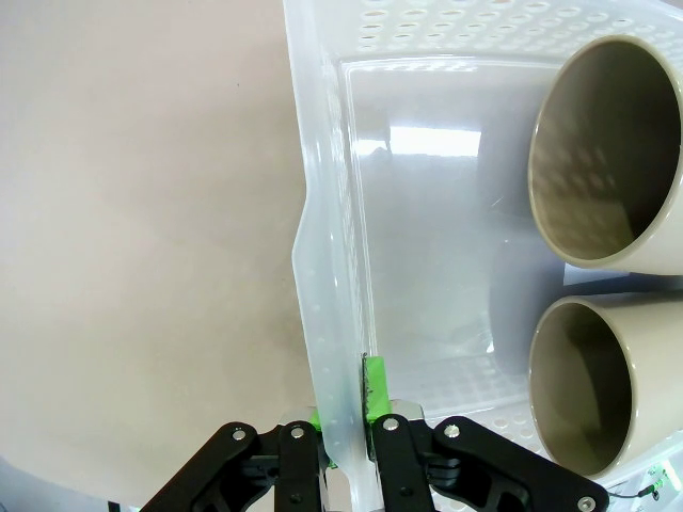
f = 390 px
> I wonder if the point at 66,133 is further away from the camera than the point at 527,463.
Yes.
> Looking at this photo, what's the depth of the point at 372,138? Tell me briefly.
Close to 170 mm.
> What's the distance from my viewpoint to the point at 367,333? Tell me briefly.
193 mm, roughly.
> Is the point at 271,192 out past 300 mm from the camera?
No.
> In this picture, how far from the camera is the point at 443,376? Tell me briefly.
About 205 mm from the camera.
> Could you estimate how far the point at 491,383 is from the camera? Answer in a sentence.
I'd estimate 206 mm.
